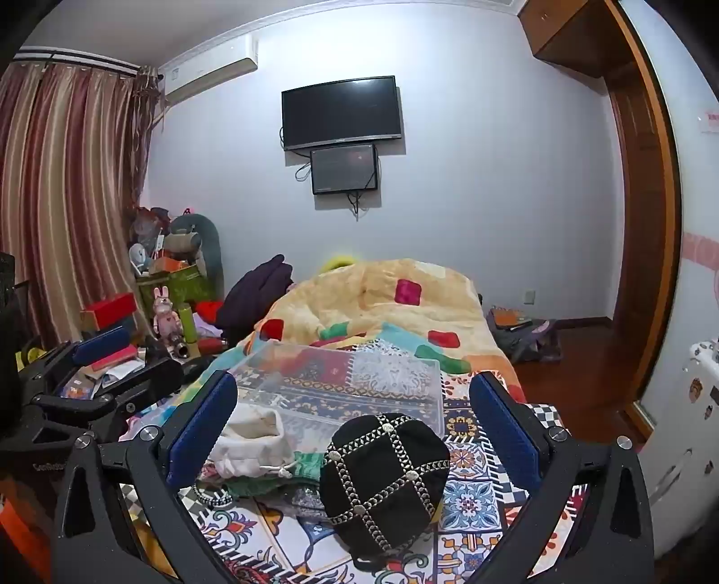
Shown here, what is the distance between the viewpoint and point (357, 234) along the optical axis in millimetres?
1698

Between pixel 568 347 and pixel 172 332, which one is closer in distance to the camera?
pixel 172 332

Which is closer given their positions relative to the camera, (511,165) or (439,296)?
(439,296)

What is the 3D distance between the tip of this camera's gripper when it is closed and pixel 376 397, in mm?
295

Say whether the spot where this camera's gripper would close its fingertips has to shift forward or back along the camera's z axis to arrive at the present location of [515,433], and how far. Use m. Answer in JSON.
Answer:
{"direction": "back", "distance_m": 0.059}

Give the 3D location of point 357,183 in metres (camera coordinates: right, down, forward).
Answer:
(0.034, -0.664, 1.523)

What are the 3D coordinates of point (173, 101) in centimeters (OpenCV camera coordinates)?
(-147.8, -163.3, 150.0)

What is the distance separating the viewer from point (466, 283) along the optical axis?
0.951m

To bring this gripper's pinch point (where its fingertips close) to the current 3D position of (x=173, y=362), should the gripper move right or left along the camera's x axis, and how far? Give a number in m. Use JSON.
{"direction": "left", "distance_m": 0.092}

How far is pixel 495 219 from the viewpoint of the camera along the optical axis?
60.09 inches

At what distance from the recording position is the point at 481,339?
703mm

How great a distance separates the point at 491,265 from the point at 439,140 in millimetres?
850

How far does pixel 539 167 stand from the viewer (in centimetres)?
135.4

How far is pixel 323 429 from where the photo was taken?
11.68 inches

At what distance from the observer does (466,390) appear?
1.391ft

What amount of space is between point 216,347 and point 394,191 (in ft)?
4.227

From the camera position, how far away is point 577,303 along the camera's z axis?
1578 mm

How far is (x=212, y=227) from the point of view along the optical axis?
173.7 centimetres

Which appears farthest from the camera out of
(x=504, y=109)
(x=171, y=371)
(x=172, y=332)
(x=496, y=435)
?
(x=504, y=109)

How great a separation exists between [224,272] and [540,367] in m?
2.198

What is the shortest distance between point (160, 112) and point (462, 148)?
2411mm

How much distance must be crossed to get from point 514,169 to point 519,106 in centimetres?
47.0

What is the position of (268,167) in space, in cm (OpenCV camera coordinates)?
(-55.0, -85.8, 163.1)

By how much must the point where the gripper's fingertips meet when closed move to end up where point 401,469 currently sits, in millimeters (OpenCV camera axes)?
(35, 88, 43)

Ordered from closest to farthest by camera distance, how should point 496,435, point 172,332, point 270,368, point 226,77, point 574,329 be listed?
point 496,435 < point 270,368 < point 172,332 < point 226,77 < point 574,329

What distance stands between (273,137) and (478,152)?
4.302 feet

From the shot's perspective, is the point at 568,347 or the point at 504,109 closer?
the point at 504,109
